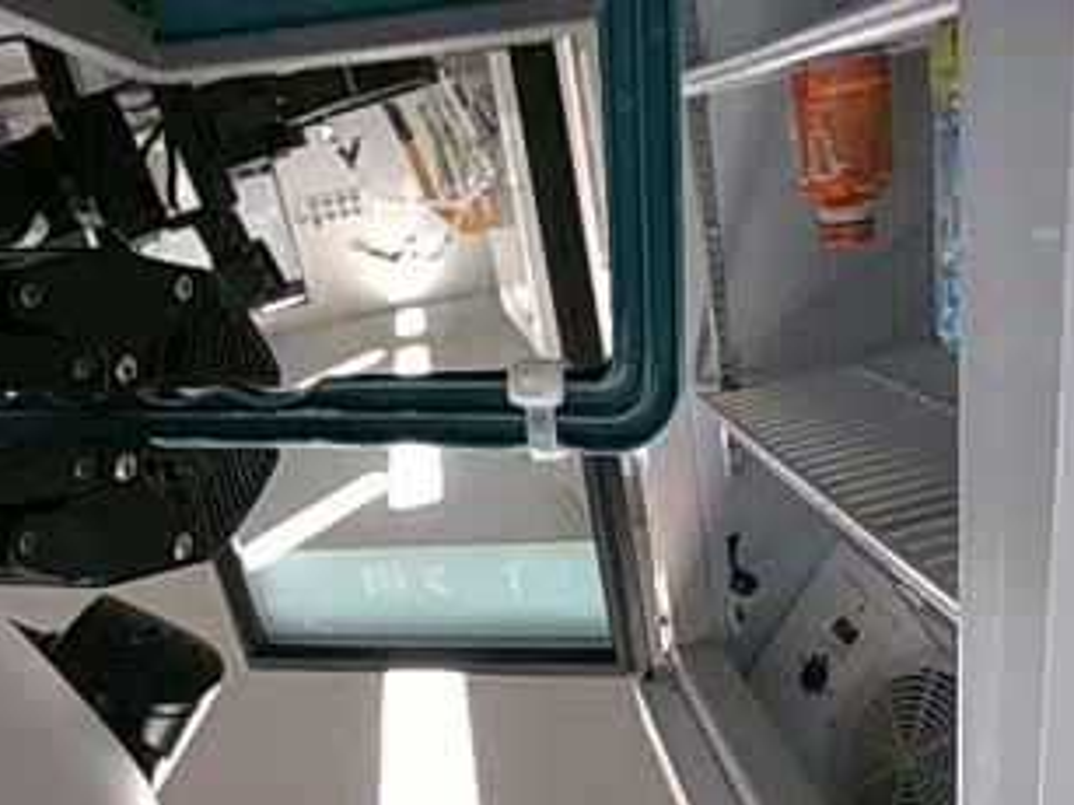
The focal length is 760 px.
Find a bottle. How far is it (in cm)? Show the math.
Location: (841, 85)
Edge pixels: (795, 148), (890, 148)
Span in the image = 890 - 795 = 95 px
Real span ≈ 6.2 cm
Distance = focal length * real span / span in the image = 760 * 6.2 / 95 = 49.6 cm
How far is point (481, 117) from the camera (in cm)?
75.0
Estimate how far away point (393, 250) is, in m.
0.817
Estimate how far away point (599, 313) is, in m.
0.738
